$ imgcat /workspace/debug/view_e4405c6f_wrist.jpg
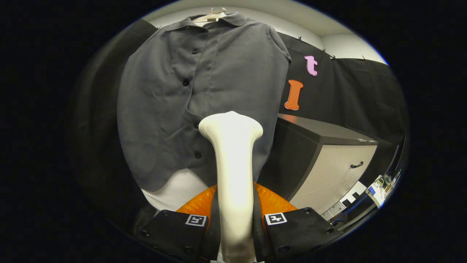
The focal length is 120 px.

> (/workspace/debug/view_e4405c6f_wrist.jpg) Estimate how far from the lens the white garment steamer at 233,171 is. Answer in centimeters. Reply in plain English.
Somewhere near 11.3 centimeters.
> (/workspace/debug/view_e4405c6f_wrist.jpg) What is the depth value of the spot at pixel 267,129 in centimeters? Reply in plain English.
Around 29.5 centimeters.
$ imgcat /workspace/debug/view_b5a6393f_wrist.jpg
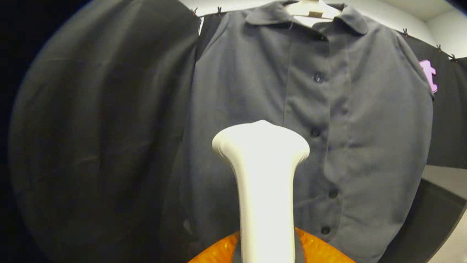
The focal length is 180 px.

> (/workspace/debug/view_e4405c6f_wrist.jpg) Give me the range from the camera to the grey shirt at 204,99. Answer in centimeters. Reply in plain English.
The camera is 24.8 centimeters from the grey shirt at 204,99.
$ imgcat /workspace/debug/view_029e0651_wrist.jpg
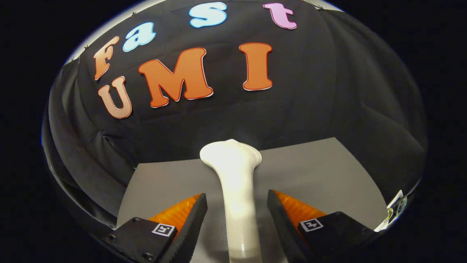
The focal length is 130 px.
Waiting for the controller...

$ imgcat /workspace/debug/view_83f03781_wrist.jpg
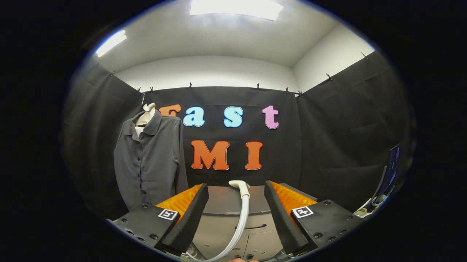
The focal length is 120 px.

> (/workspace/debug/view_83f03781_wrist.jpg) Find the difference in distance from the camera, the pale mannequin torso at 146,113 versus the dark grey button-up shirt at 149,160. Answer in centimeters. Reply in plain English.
The pale mannequin torso at 146,113 sits 8.2 centimeters further back.
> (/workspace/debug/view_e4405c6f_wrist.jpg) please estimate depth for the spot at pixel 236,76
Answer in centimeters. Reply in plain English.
Approximately 24.5 centimeters.
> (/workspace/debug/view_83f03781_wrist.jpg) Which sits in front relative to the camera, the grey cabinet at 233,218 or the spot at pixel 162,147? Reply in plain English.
The grey cabinet at 233,218, by the look of it.
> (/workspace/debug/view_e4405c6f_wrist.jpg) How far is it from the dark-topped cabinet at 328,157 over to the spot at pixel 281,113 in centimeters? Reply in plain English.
Approximately 95.7 centimeters.
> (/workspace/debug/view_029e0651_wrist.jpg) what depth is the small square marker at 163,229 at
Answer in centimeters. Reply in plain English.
Its depth is about 5.6 centimeters.
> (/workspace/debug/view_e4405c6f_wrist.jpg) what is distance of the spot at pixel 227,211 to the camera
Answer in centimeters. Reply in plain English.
Its depth is about 8.6 centimeters.
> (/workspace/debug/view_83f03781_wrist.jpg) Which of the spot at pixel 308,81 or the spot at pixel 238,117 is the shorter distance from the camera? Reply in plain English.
The spot at pixel 238,117 is nearer the lens.
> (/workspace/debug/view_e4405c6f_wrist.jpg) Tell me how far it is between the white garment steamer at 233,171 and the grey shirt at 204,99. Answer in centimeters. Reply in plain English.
Just about 20.1 centimeters.
